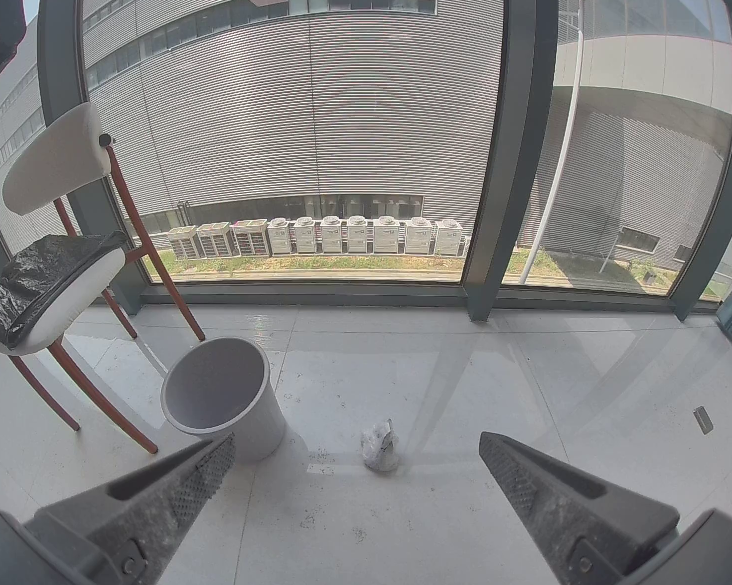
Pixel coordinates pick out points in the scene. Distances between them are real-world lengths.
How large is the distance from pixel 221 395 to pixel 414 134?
910mm

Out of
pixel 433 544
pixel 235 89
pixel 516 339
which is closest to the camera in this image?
pixel 433 544

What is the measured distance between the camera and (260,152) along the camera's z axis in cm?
72.9

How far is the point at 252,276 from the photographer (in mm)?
1011

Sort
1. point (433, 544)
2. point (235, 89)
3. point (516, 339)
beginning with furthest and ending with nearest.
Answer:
point (516, 339)
point (235, 89)
point (433, 544)

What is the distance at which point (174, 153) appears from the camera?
27.59 inches

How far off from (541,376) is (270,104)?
1.17 meters

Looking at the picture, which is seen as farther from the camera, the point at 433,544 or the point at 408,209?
the point at 408,209

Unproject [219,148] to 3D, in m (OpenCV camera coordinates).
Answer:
(-0.471, -0.479, 0.710)

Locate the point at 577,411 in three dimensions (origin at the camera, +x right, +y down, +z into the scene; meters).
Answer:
(0.636, 0.340, 0.588)

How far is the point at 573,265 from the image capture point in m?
0.93

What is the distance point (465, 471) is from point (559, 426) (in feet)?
1.05

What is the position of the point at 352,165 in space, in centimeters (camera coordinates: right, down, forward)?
(-4.1, -39.5, 76.4)

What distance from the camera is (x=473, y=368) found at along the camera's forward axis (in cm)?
74.0

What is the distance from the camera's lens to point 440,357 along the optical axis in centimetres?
77.8

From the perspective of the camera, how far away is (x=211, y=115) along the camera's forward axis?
2.118ft

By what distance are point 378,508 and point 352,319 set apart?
1.976 ft

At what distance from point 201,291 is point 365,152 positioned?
32.94 inches

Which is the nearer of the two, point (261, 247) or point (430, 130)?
point (430, 130)

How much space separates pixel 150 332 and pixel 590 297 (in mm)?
1902

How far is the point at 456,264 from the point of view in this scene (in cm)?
95.7

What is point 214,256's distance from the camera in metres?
0.95
